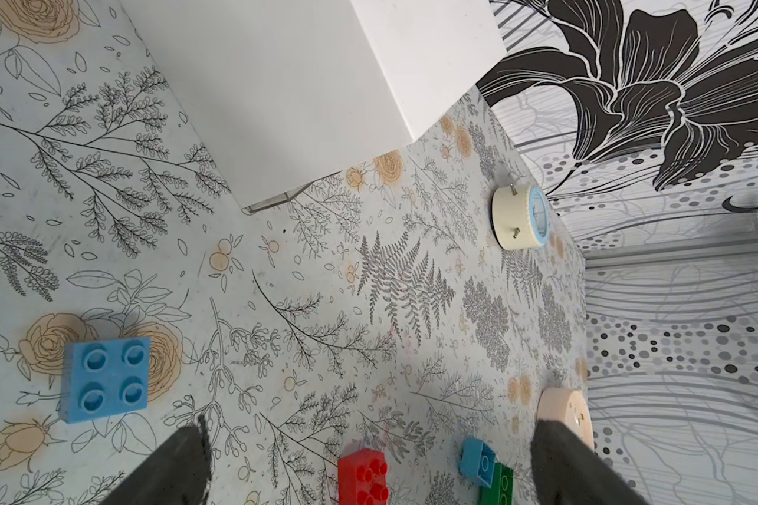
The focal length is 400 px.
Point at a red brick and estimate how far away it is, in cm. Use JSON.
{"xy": [363, 488], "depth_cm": 28.7}
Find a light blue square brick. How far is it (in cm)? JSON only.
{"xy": [106, 379], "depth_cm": 18.4}
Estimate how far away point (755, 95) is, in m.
0.546
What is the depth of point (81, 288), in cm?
19.8
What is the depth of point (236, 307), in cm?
25.7
